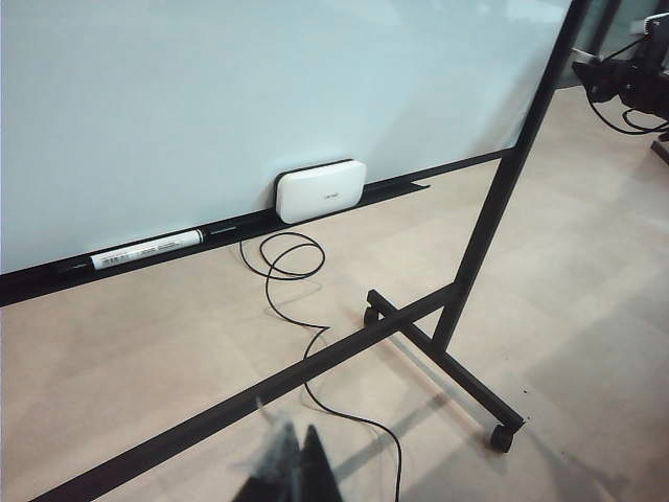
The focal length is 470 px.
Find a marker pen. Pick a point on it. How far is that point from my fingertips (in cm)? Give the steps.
Where the fingertips would meet: at (297, 442), depth ≈ 9.5 cm
Marker pen: at (147, 250), depth ≈ 47.9 cm
Ahead = object depth − fingertip depth = 47.9 − 9.5 = 38.4 cm
Right of the fingertips ≈ -18.8 cm
Down from the fingertips ≈ -4.0 cm
Straight-line distance = √(ahead² + right² + down²) = √(38.4² + (-18.8)² + (-4.0)²) = 42.9 cm
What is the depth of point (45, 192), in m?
0.40
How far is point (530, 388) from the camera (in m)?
1.30
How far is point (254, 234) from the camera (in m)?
0.54
